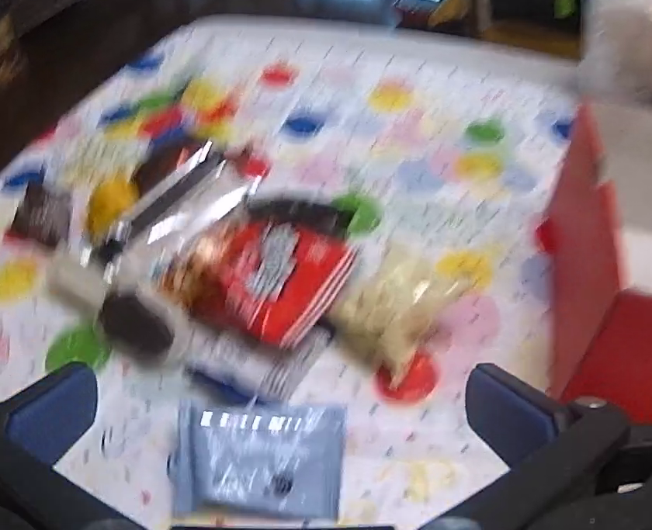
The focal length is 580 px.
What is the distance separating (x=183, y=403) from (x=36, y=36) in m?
2.926

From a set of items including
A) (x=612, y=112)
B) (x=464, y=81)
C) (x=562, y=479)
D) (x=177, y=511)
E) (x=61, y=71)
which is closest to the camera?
(x=562, y=479)

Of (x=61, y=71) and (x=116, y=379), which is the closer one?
(x=116, y=379)

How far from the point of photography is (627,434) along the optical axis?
0.083 m

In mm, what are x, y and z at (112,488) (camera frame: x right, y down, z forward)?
(-112, 121, 278)

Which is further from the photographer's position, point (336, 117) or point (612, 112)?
point (336, 117)

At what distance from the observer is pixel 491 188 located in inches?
18.92

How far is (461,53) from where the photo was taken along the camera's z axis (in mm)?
689

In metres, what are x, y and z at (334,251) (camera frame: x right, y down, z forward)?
(0.006, -0.009, 0.375)

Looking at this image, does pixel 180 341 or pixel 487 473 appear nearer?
pixel 487 473

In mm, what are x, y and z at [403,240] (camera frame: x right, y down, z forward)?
(58, -18, 430)

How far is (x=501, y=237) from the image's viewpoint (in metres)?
0.437

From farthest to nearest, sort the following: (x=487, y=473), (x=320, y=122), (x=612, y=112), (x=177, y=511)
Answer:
1. (x=320, y=122)
2. (x=612, y=112)
3. (x=487, y=473)
4. (x=177, y=511)

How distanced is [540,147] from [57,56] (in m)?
2.458

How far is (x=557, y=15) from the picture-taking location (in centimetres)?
180.0

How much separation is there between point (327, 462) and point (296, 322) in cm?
8.1

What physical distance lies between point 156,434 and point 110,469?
0.033m

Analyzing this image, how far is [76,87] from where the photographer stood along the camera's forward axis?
209.9 centimetres

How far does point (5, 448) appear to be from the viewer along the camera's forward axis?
70 mm

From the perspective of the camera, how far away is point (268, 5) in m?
2.844

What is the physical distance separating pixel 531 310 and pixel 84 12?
123.38 inches

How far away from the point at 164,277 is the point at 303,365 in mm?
102

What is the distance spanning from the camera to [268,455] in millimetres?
280
